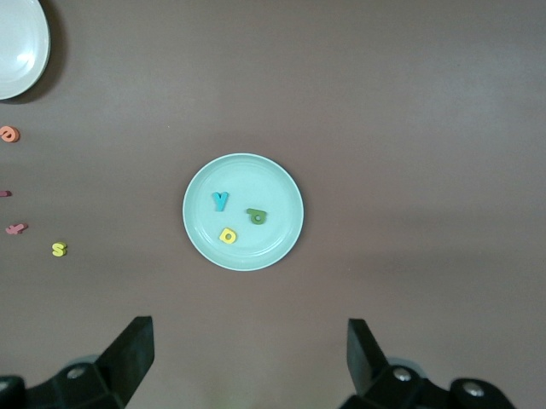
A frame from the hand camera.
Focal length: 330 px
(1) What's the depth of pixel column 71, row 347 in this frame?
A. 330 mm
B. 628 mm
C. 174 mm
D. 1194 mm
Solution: B
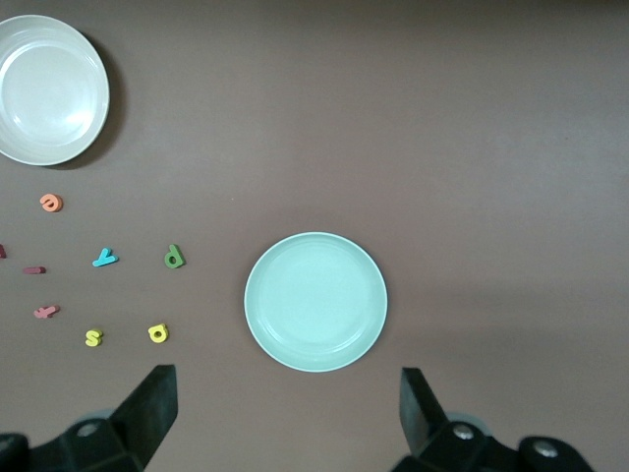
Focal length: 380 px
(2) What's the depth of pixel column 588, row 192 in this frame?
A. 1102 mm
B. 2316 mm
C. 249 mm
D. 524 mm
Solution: D
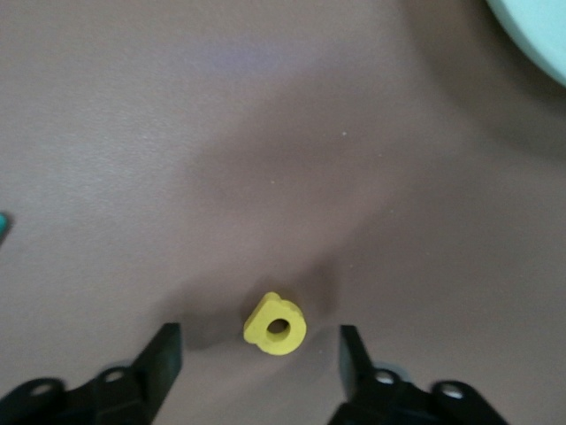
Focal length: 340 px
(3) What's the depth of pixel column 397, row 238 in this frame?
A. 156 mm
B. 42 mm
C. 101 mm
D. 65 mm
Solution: A
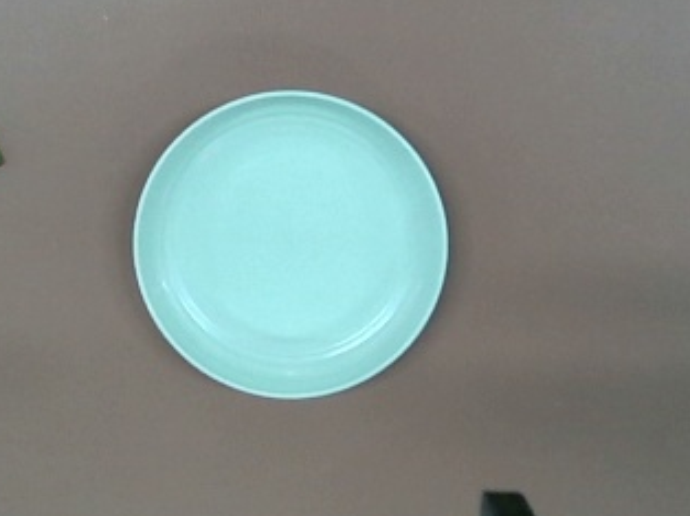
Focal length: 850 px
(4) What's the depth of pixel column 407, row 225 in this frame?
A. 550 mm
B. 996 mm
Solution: A
